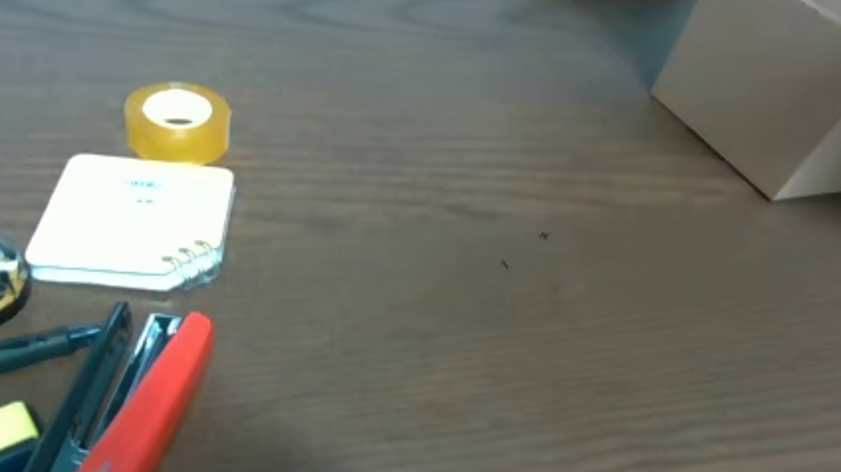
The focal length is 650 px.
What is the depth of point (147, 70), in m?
0.399
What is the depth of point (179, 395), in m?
0.232
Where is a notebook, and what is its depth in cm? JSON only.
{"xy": [131, 229], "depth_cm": 28.8}
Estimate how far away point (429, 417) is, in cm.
26.5
